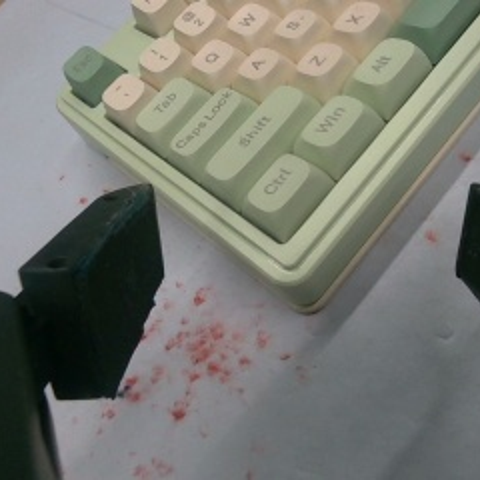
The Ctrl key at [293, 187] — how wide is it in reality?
Around 2 cm.
